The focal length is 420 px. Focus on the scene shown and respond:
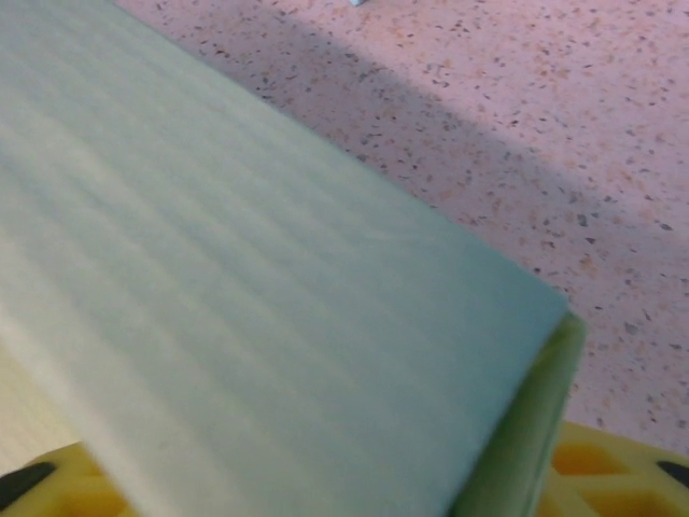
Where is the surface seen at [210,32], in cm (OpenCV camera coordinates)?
(-5.9, -10.0, 18.2)

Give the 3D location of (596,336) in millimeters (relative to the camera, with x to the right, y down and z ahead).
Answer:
(85, 25, 141)

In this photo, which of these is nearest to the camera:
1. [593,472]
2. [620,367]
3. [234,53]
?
[593,472]

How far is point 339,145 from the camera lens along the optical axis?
0.165 meters

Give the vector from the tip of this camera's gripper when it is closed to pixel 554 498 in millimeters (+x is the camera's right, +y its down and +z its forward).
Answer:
(26, -4, -38)

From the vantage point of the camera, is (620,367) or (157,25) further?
(157,25)

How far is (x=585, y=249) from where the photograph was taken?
14.8 cm

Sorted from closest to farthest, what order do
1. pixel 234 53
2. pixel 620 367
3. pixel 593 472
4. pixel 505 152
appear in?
pixel 593 472 → pixel 620 367 → pixel 505 152 → pixel 234 53

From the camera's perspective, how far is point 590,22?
0.168 m

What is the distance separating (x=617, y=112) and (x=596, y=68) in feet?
0.066

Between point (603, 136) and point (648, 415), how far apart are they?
0.099 metres

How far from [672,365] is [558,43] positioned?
127 mm

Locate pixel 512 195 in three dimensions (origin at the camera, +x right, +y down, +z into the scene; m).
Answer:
(0.061, -0.025, 0.154)

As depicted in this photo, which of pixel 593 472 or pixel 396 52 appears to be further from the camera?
pixel 396 52

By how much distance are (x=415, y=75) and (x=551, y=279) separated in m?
0.095

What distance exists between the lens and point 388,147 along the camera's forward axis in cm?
16.3

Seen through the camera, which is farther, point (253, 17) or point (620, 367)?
point (253, 17)

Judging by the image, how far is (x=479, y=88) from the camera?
165 millimetres

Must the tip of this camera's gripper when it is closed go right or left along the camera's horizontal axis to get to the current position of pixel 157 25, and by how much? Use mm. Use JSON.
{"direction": "left", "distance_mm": 85}

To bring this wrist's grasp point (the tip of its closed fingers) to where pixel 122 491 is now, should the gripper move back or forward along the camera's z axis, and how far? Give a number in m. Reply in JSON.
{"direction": "back", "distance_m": 0.035}

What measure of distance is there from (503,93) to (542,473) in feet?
0.478

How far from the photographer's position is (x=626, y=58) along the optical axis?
0.163 m

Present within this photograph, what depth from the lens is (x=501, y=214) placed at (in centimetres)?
15.3

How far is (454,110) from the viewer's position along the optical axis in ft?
0.538

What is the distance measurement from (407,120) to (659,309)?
11.2 centimetres

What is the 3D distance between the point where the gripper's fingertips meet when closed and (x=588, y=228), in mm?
112

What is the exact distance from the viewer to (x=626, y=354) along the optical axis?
5.47 inches
